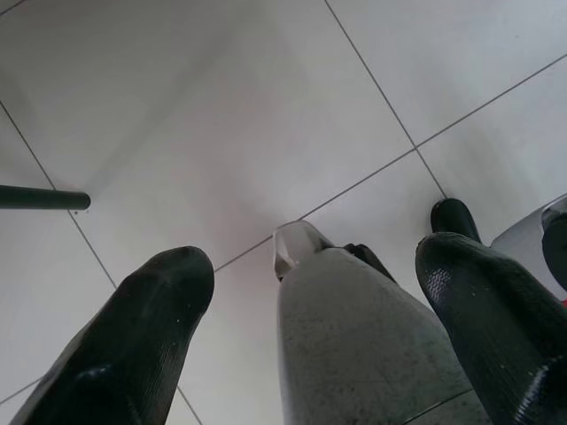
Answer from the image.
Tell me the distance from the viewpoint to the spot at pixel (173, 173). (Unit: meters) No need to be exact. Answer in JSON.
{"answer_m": 0.61}

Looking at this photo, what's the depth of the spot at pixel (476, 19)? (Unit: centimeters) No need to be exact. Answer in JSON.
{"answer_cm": 59}

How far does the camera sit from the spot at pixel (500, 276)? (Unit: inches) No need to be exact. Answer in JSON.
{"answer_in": 3}

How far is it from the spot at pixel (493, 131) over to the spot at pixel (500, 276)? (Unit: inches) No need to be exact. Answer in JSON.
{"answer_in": 25}

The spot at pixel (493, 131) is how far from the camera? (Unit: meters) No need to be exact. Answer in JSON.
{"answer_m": 0.61}

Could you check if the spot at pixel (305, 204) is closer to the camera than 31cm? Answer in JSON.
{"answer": false}

